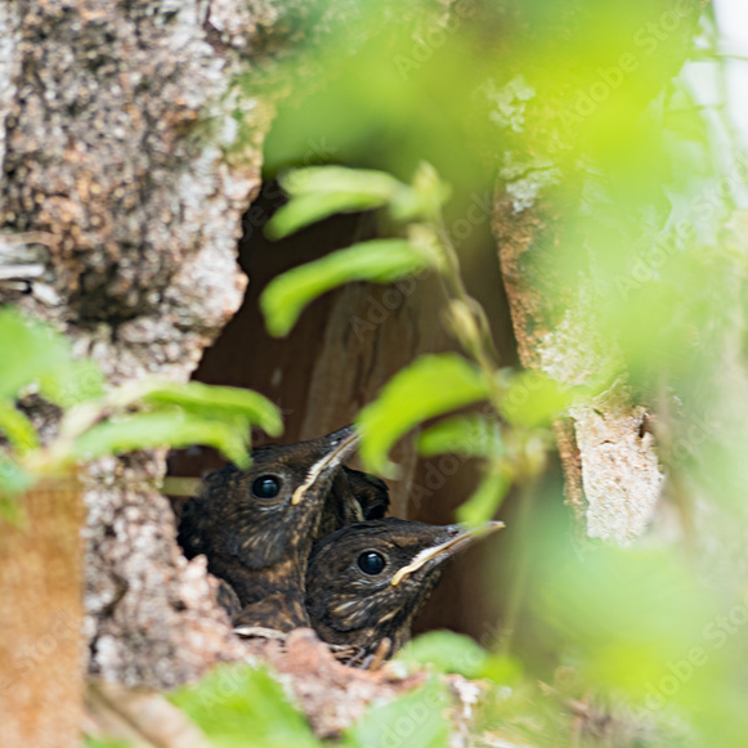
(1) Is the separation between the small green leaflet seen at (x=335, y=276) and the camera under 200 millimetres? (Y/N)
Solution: N
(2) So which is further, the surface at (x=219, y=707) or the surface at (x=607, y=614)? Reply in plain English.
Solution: Farther: the surface at (x=219, y=707)
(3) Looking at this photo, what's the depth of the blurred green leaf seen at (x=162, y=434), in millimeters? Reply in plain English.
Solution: Looks like 403 millimetres.
